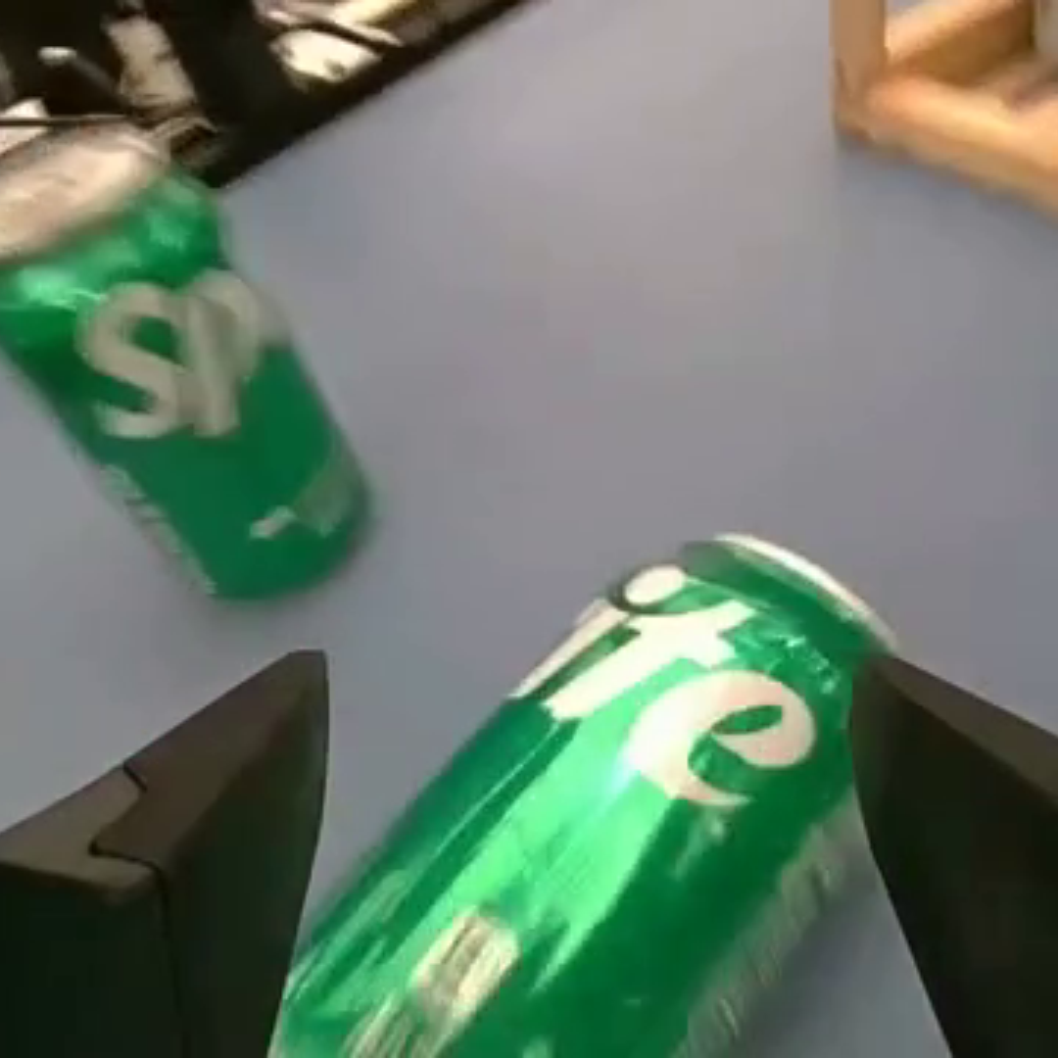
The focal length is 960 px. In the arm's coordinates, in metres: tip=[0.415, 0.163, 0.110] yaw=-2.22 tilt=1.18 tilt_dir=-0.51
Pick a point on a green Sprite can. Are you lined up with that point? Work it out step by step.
Green Sprite can: at (589, 894)
Spot straight below the gripper: (681, 876)
Error right in the picture ~ -0.013 m
Error up in the picture ~ -0.004 m
Picture right, in the arm's axes = (cos(yaw), sin(yaw)) = (cos(-2.22), sin(-2.22)) = (-0.605, -0.797)
Picture up, in the arm's axes = (-sin(yaw), cos(yaw)) = (0.797, -0.605)
Move = error right * picture right + error up * picture up = -0.013 * (-0.605, -0.797) + (-0.004) * (0.797, -0.605) = (0.005, 0.013) m
New position = tip + move = (0.415, 0.163) + (0.005, 0.013) = (0.420, 0.176) m
Distance to move = sqrt(0.005**2 + 0.013**2) = 0.014 m
Lined up (within 0.02 m)? 0.014 < 0.02, so yes
